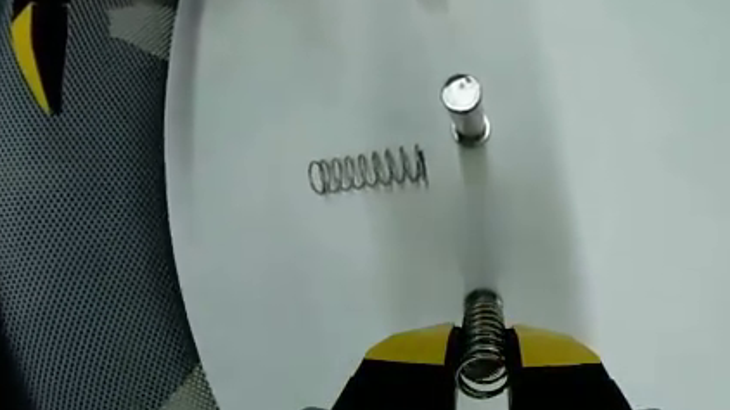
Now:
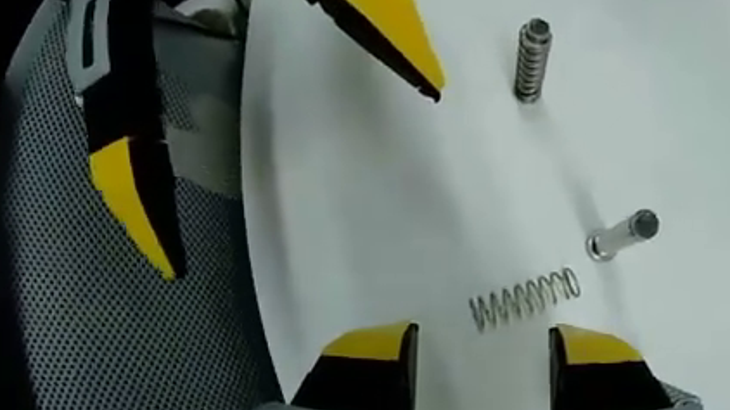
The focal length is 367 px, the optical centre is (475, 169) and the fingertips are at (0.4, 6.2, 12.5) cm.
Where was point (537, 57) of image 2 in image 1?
out of view
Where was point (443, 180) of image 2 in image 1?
[326, 40]
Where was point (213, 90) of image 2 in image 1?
out of view
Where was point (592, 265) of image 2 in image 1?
[452, 150]
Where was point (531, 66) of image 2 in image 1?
out of view
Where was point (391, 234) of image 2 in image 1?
[271, 90]
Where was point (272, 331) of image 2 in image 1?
[172, 186]
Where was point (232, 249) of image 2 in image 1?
[160, 107]
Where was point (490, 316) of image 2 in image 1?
[332, 184]
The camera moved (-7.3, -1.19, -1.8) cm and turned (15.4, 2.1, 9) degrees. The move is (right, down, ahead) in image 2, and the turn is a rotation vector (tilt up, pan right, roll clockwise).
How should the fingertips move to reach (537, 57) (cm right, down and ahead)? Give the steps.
Match in image 1: out of view, so can't triangulate
Depth ≈ 17.1 cm
Right of the camera ≈ 3.0 cm
Down from the camera ≈ -5.4 cm
From the fingertips = (right, down, depth) - fingertips = (3.0, -5.4, 17.1) - (0.4, 6.2, 12.5) = (2.6, -11.6, 4.6) cm
Would the fingertips close on that exact spot? no
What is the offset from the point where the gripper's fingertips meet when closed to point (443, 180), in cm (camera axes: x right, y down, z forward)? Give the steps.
Match in image 1: (326, 40)
Lens distortion: too large to triangulate
Depth ≈ 19.5 cm
Right of the camera = (x - centre x) * depth / focal length = (443 - 475) * 19.5 / 367 = -1.7 cm
Down from the camera = (y - centre y) * depth / focal length = (180 - 169) * 19.5 / 367 = 0.6 cm
From the fingertips = (right, down, depth) - fingertips = (-1.7, 0.6, 19.5) - (0.4, 6.2, 12.5) = (-2.1, -5.6, 7.0) cm
Would the fingertips close on that exact spot? no
